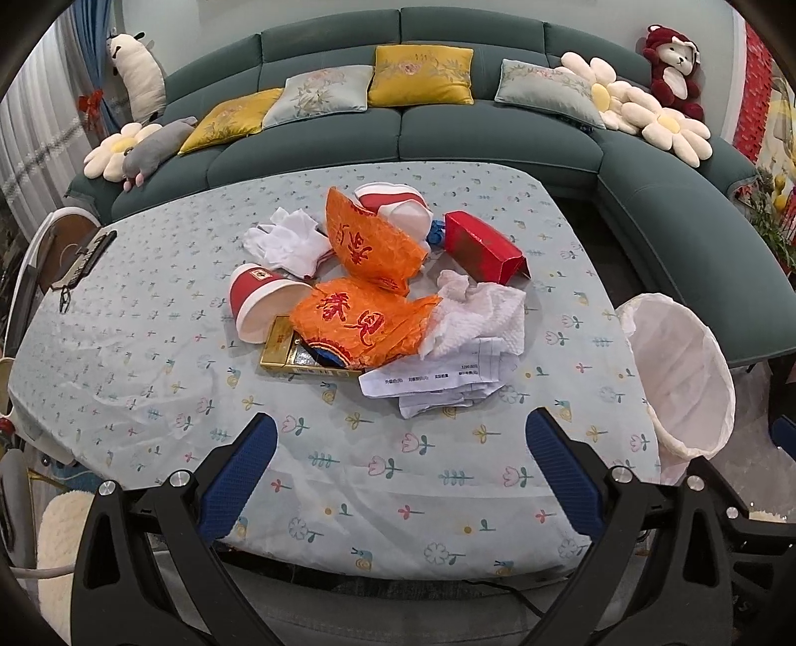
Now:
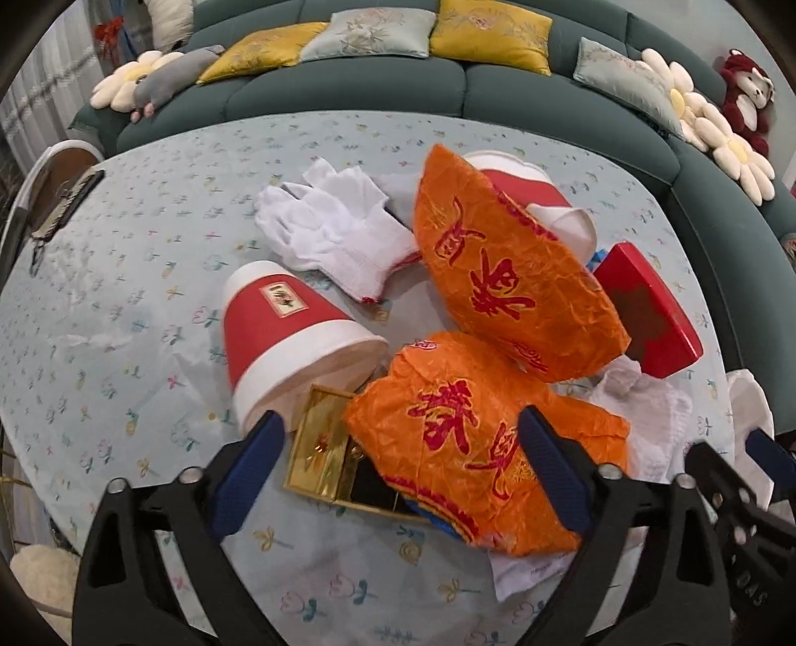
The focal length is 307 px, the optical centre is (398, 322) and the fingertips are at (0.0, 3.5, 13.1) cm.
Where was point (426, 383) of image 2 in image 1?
[326, 295]
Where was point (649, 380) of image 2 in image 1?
[481, 285]
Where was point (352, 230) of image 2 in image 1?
[300, 245]
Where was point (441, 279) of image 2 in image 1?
[339, 255]
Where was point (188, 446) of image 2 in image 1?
[207, 365]
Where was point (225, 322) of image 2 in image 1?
[230, 299]
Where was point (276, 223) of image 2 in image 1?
[256, 247]
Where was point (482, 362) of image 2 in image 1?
[359, 286]
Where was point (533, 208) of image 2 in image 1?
[382, 207]
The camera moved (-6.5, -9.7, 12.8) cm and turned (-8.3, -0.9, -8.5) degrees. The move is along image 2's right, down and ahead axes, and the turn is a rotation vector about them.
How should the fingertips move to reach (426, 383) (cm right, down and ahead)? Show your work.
Match in image 1: (326, 295)
Lens distortion: small
Without the rotation = (326, 295) rotated by (8.3, 0.9, 8.5) degrees = (337, 239)
Shift in y = 239 - 383 = -144 px
Pixels from centre = 239 - 322 = -83 px
Depth = (focal length * move down - pixels from centre * move ahead) / shift = (307 * (-9.7) - (-83) * 12.8) / (-144) = (-2977.9 - (-1062.4)) / (-144) = -1915.5 / (-144) = 13.3 cm
Right of the camera = (x - centre x) * depth / focal length = (426 - 398) * 13.3 / 307 = 1.2 cm
Down from the camera = (y - centre y) * depth / focal length = (383 - 322) * 13.3 / 307 = 2.6 cm
Offset = (right, down, depth) - fingertips = (1.2, 2.6, 13.3) - (0.0, 3.5, 13.1) = (1.2, -0.9, 0.2) cm
Between the fingers? yes
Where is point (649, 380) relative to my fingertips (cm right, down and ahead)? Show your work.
Match in image 1: (481, 285)
Lens distortion: too large to triangulate
Depth by eye: about 13.7 cm
Right of the camera: about 15.2 cm
Down from the camera: about 3.5 cm
Offset = (right, down, depth) - fingertips = (15.2, 3.5, 13.7) - (0.0, 3.5, 13.1) = (15.2, 0.0, 0.6) cm
Between the fingers? no
